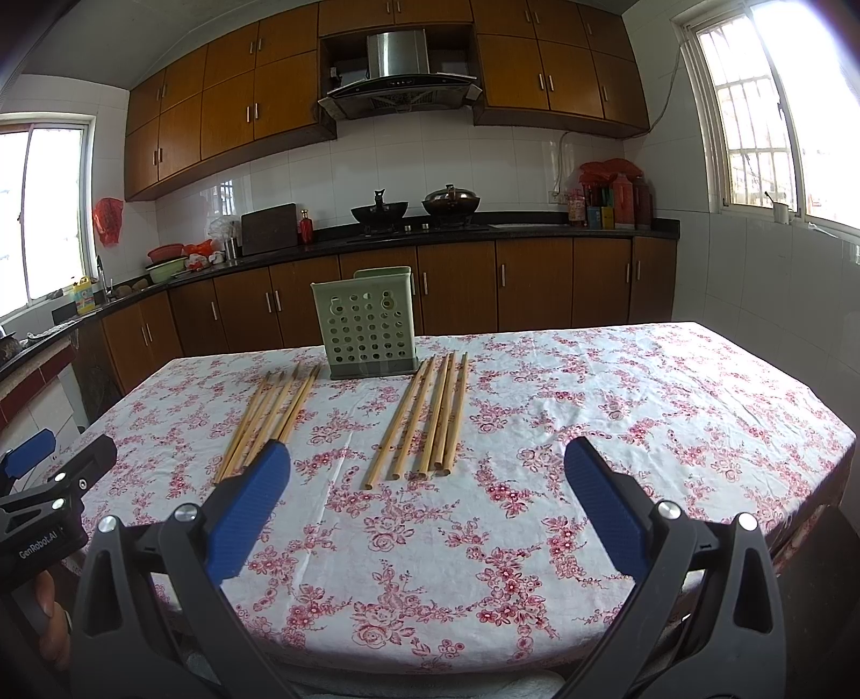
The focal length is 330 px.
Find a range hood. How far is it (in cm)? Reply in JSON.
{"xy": [401, 83], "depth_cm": 127.3}
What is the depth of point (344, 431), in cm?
34.1
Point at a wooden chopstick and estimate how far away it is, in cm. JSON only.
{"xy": [416, 377], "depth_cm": 43.9}
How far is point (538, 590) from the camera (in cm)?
16.0
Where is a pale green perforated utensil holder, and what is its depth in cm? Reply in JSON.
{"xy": [365, 312], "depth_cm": 42.5}
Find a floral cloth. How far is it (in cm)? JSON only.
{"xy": [482, 566], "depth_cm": 18.5}
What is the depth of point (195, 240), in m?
1.926
